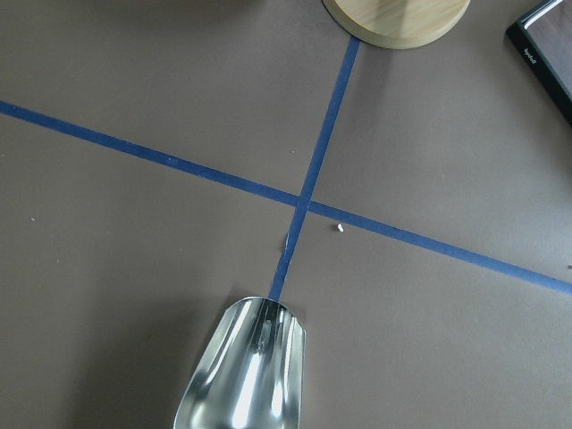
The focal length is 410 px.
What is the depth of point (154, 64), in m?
0.360
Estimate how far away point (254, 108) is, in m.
0.365
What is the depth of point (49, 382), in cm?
34.5
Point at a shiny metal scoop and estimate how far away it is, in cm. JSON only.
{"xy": [245, 384], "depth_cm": 33.1}
